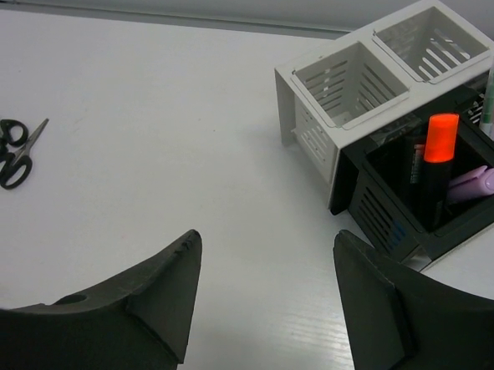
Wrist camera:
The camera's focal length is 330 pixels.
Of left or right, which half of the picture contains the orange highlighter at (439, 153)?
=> right
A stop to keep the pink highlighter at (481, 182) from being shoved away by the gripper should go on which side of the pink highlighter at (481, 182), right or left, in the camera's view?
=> right
